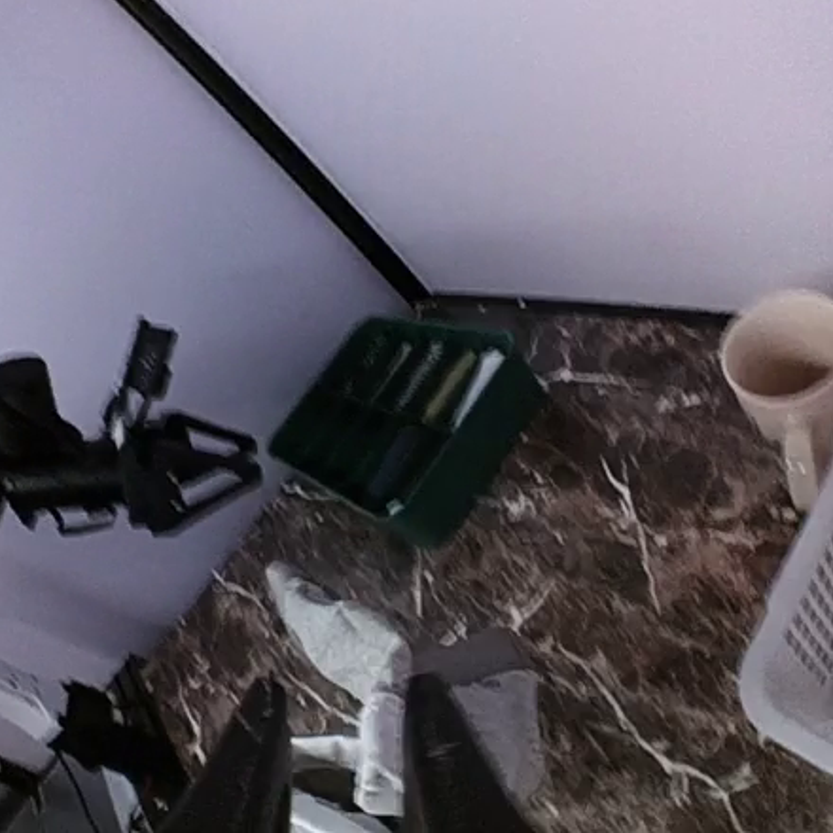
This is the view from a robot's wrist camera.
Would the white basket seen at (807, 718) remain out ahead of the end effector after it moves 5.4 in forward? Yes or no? No
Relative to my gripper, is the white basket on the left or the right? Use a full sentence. To bring the tool in line with the white basket, nudge it right.
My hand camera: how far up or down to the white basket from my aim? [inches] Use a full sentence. In the wrist view, the vertical jog that puts the tool tip in line with the white basket is 7.4 in down.
